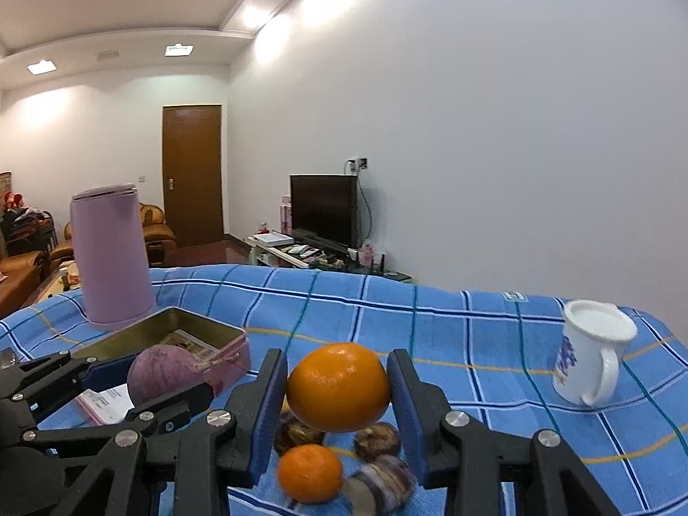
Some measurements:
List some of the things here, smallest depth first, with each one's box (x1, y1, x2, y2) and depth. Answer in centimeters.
- taro root: [274, 403, 325, 457]; 22.7 cm
- taro root: [353, 422, 401, 463]; 23.2 cm
- white mug: [553, 300, 637, 406]; 23.3 cm
- pink cylindrical container: [70, 185, 155, 330]; 40.0 cm
- black television: [290, 175, 359, 252]; 208.3 cm
- ceiling lamp: [242, 5, 271, 29]; 255.0 cm
- tv stand: [244, 236, 413, 284]; 264.4 cm
- ceiling lamp: [165, 43, 194, 57]; 295.7 cm
- brown leather sofa: [49, 203, 177, 272]; 311.6 cm
- brown wooden door: [163, 105, 224, 246]; 385.8 cm

